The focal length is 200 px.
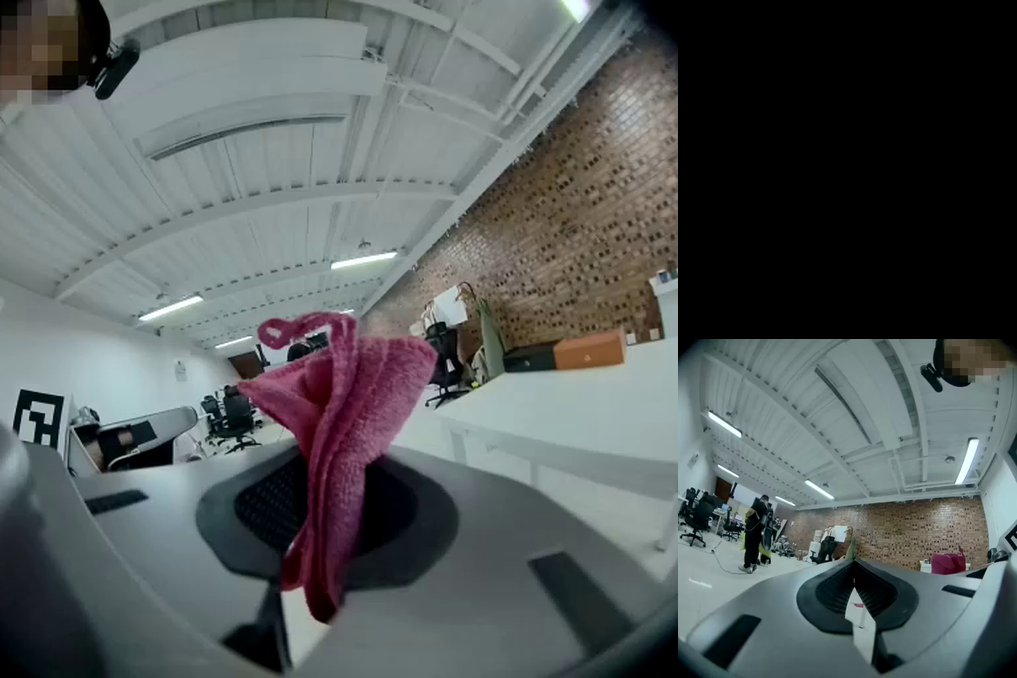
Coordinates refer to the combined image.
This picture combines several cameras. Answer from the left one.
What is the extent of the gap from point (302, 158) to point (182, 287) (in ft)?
9.175

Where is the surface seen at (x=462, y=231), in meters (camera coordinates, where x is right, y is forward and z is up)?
(1.829, 2.468, 1.572)

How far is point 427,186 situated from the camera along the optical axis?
2.208 metres

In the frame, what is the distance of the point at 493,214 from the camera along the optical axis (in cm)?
191.7

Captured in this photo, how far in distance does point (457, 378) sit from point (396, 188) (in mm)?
2541

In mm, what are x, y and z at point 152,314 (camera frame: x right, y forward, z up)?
(-2931, 2402, 391)

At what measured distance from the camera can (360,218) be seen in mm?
2683

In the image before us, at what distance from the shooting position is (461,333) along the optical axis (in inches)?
120.92

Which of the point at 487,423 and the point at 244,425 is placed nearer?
the point at 487,423

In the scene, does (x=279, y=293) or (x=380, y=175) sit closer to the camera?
(x=380, y=175)

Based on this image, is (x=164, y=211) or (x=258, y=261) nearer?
(x=164, y=211)

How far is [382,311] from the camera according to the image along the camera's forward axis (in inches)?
228.61

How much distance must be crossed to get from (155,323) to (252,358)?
3.306 meters

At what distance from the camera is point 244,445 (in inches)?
114.47

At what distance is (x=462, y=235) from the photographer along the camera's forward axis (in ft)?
8.176

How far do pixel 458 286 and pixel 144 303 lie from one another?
5.108 m

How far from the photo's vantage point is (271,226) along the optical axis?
231.9 centimetres

